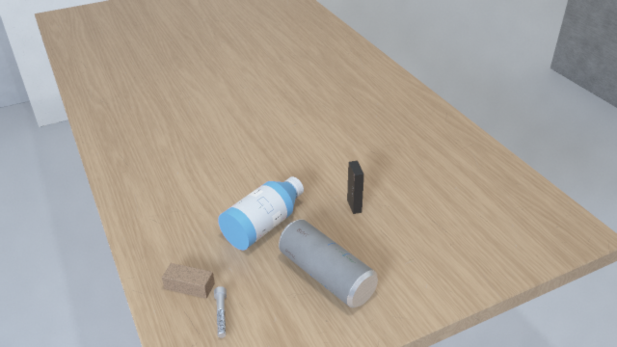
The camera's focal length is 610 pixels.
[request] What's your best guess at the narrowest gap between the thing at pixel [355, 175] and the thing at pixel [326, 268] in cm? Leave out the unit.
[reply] 8.4
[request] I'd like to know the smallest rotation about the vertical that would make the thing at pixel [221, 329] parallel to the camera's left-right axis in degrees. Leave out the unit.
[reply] 82
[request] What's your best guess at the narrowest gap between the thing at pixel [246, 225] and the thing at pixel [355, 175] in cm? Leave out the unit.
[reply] 6.5
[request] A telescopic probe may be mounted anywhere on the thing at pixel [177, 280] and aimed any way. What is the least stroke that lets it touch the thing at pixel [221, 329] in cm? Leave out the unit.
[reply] 0.7
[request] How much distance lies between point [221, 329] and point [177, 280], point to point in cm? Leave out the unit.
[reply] 9.1
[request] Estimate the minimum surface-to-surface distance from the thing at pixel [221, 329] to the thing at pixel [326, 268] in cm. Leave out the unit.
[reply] 8.8
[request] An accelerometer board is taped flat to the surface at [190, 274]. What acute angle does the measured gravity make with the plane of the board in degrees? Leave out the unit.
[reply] 90
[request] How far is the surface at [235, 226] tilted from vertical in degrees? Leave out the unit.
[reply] 1
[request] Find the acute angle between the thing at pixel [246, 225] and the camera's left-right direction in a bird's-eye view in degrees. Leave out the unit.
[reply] 49
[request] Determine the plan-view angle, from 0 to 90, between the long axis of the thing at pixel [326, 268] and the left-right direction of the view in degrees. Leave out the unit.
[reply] 47
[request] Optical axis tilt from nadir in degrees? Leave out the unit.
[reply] 52
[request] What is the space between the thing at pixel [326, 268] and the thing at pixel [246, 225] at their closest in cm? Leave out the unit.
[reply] 3.1
